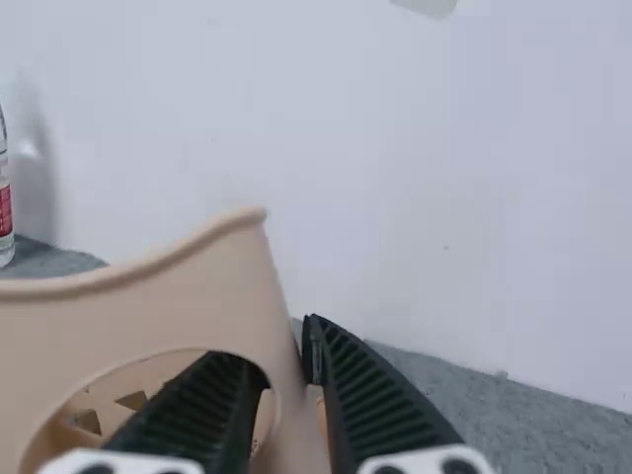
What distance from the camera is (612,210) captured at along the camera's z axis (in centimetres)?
39.3

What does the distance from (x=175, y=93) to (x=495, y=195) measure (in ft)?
1.065

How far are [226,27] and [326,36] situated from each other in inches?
3.69

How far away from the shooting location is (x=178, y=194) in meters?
0.492

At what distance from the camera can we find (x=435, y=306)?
18.78 inches

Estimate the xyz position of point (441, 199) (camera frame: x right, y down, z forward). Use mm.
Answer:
(111, -36, 425)

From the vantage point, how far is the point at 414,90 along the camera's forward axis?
0.390m

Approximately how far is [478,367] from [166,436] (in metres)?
0.471

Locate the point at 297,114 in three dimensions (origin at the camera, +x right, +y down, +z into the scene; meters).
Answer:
(-0.027, -0.117, 0.424)

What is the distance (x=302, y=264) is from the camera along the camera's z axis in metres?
0.495

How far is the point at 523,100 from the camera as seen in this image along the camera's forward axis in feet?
1.226

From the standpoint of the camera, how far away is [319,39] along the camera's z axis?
39.3 centimetres

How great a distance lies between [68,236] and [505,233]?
0.502 m

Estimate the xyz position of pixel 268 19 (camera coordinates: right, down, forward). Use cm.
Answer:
(-5.1, -19.4, 39.7)

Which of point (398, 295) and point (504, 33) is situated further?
point (398, 295)

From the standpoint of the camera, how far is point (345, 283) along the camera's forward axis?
49.4cm

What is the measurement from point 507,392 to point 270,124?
363mm

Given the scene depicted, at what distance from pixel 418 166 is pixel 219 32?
0.221 meters

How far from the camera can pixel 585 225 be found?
0.404 meters

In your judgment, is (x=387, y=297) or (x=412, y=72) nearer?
(x=412, y=72)
